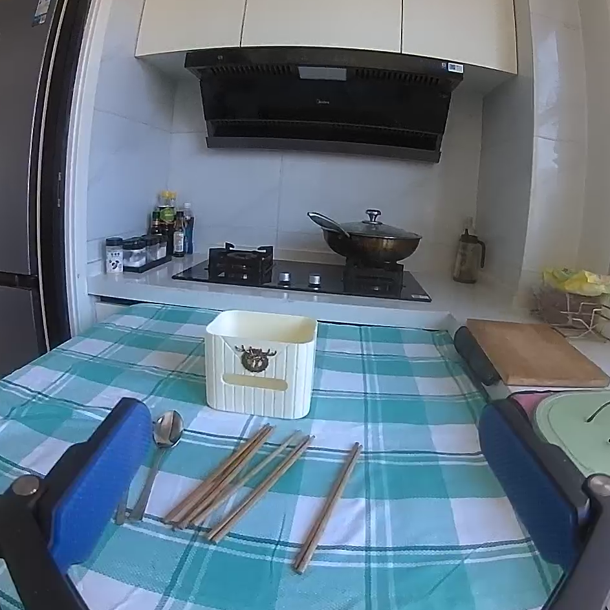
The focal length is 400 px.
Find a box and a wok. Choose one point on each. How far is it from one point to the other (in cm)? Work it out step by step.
Box: at (261, 358), depth ≈ 54.3 cm
Wok: at (372, 241), depth ≈ 112.7 cm
Offset across the image ≈ 32.7 cm
Depth offset = 112.7 − 54.3 = 58.4 cm
Straight-line distance = √(offset across the image² + depth offset²) = √(32.7² + 58.4²) = 66.9 cm
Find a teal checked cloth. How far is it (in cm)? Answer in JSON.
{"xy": [425, 577], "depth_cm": 28.5}
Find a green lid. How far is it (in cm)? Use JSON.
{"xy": [598, 422], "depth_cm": 40.7}
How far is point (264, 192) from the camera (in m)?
1.519
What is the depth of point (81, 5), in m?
0.795
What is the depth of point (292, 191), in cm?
151.0
